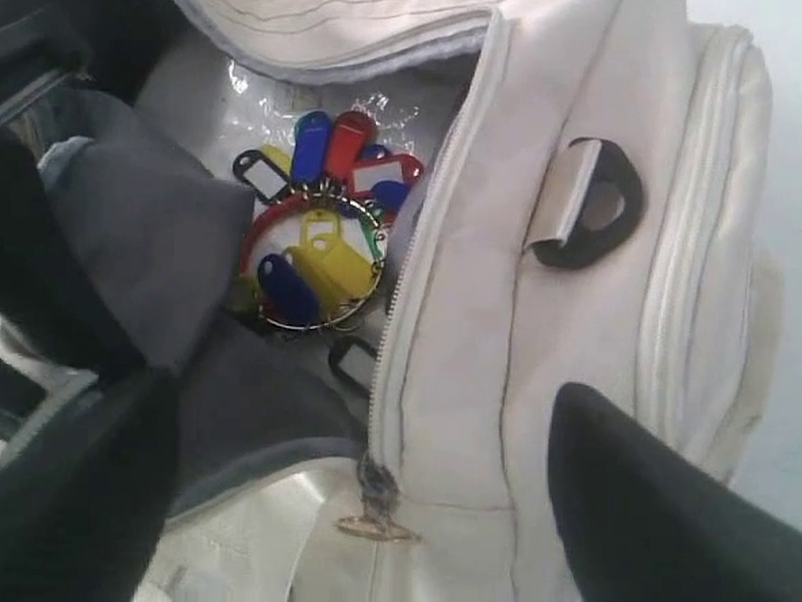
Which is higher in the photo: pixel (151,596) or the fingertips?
the fingertips
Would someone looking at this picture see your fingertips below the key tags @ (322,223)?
yes
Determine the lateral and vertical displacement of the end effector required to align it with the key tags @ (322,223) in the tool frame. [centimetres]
left by 2.2, down by 4.6
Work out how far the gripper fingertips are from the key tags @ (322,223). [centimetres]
26.4
